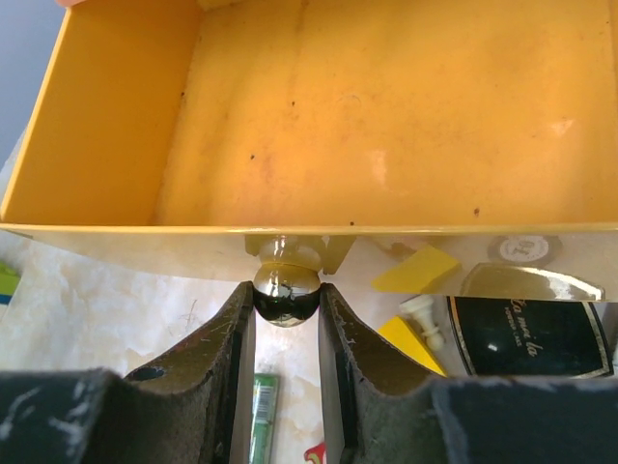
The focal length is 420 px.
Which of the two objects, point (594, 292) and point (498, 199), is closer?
point (594, 292)

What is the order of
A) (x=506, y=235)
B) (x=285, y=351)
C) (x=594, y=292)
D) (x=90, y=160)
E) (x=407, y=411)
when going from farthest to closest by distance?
(x=285, y=351), (x=90, y=160), (x=594, y=292), (x=506, y=235), (x=407, y=411)

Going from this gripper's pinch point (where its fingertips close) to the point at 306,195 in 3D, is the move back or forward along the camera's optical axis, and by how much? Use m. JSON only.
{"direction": "forward", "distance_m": 0.046}

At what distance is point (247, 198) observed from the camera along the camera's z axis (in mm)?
206

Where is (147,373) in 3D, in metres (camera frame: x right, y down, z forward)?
(-0.029, 0.025, 0.073)

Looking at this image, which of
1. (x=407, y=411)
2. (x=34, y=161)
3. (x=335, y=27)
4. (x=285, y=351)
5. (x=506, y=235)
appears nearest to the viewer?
(x=407, y=411)

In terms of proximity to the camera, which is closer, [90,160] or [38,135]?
[38,135]

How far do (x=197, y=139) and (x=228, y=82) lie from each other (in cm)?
3.7

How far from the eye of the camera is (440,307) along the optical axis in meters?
0.240

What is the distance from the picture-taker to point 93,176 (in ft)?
0.611

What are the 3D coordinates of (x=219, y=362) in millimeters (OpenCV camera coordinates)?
(-17, 25, 80)

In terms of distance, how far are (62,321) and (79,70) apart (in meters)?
0.274

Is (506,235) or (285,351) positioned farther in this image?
(285,351)

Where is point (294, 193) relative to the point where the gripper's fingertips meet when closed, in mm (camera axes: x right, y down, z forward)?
(0, -39, 49)

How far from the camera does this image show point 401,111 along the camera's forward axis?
0.622 ft

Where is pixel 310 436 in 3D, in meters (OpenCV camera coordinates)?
(0.001, 0.126, 0.256)

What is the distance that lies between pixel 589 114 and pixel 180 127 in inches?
7.71

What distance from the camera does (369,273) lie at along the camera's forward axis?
145mm

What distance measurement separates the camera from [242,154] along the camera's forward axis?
21.5 cm

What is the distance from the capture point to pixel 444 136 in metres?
0.179

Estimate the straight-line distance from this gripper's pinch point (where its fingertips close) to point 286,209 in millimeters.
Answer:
58

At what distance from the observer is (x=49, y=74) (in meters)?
0.168

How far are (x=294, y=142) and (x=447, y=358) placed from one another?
145mm

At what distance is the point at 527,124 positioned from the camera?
16.8 centimetres

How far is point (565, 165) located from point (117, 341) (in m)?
0.332

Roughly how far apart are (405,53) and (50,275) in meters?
0.375

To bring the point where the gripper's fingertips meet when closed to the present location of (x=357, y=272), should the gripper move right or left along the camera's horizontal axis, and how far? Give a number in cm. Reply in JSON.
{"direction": "right", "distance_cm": 2.4}
